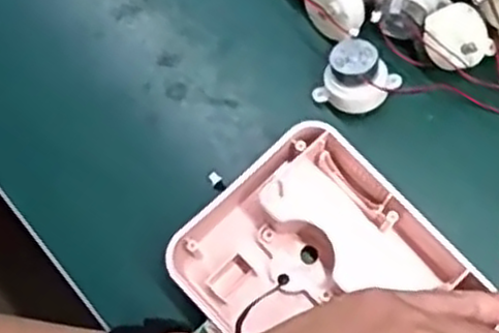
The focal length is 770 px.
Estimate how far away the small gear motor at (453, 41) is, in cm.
39.3
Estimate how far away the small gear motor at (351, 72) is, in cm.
38.7
